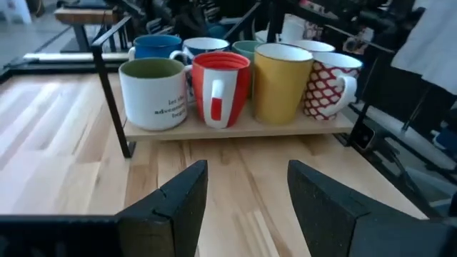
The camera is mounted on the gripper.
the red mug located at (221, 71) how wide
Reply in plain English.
The real-world width of the red mug located at (221, 71) is close to 3.3 in.
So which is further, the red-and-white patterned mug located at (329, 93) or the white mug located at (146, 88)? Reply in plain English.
Seen from the camera, of the red-and-white patterned mug located at (329, 93) and the white mug located at (146, 88) the further one is the red-and-white patterned mug.
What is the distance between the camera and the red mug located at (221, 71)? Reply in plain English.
The distance from the camera to the red mug located at (221, 71) is 12.5 in.
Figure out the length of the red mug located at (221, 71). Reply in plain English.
Measured end to end, the red mug located at (221, 71) is approximately 5.0 in.
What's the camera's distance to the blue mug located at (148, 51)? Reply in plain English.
The depth of the blue mug located at (148, 51) is 15.9 in.
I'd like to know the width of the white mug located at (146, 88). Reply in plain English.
To grasp the white mug located at (146, 88), the gripper must open about 3.7 in.
